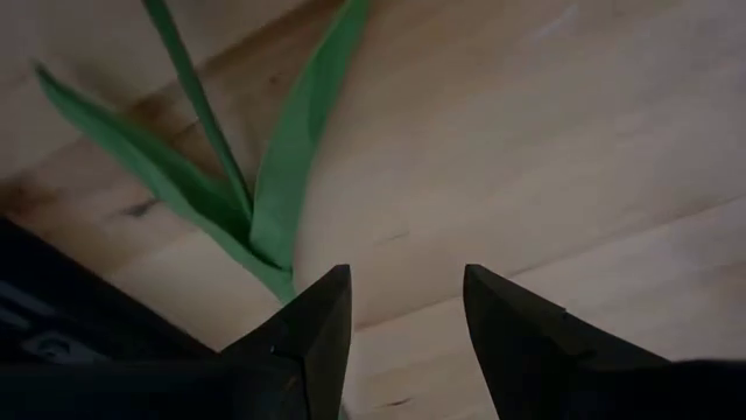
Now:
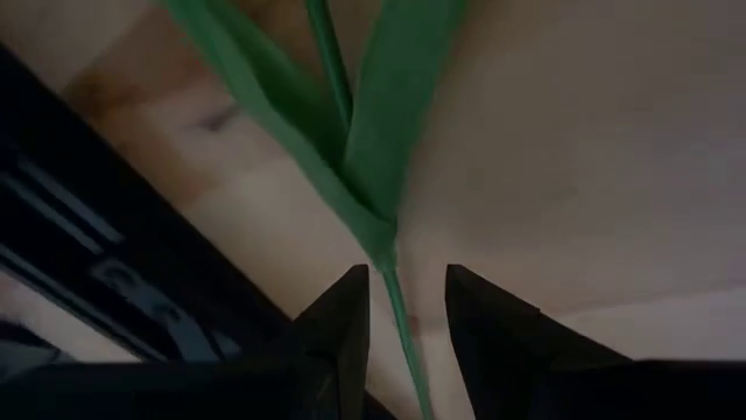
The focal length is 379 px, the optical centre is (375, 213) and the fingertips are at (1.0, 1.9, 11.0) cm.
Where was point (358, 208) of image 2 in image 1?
[265, 267]
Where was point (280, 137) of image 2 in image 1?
[198, 222]
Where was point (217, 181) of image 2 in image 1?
[139, 252]
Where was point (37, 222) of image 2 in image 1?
out of view
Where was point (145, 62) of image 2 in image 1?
[73, 171]
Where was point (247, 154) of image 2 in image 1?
[167, 230]
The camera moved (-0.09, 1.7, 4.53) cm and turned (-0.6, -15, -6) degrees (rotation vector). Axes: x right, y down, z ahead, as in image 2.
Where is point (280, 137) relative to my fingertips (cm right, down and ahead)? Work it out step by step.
Same point in image 1: (198, 222)
Lens distortion: small
Without the rotation = (198, 222) rotated by (0.6, 15, 6) degrees = (308, 205)
Disparity in y = 205 - 137 = 68 px
Pixels from centre = 205 - 213 = -8 px
Depth = (focal length * move down - pixels from centre * move ahead) / disparity = (379 * 1.7 - (-8) * 4.53) / 68 = (644.3 - (-36.24)) / 68 = 680.54 / 68 = 10.0 cm
Right of the camera = (x - centre x) * depth / focal length = (280 - 375) * 10.0 / 379 = -2.5 cm
Down from the camera = (y - centre y) * depth / focal length = (137 - 213) * 10.0 / 379 = -2.0 cm
Offset = (right, down, depth) - fingertips = (-2.5, -2.0, 10.0) - (1.0, 1.9, 11.0) = (-3.5, -3.9, -1.0) cm
Is that point where the fingertips would close? no
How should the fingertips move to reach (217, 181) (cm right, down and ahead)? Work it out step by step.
Same point in image 1: (139, 252)
Lens distortion: small
Without the rotation = (139, 252) rotated by (0.6, 15, 6) degrees = (258, 227)
Disparity in y = 227 - 181 = 46 px
Pixels from centre = 227 - 213 = 14 px
Depth = (focal length * move down - pixels from centre * move ahead) / disparity = (379 * 1.7 - 14 * 4.53) / 46 = (644.3 - 63.42) / 46 = 580.88 / 46 = 12.6 cm
Right of the camera = (x - centre x) * depth / focal length = (217 - 375) * 12.6 / 379 = -5.3 cm
Down from the camera = (y - centre y) * depth / focal length = (181 - 213) * 12.6 / 379 = -1.1 cm
Offset = (right, down, depth) - fingertips = (-5.3, -1.1, 12.6) - (1.0, 1.9, 11.0) = (-6.3, -3.0, 1.6) cm
Is that point where the fingertips would close? no
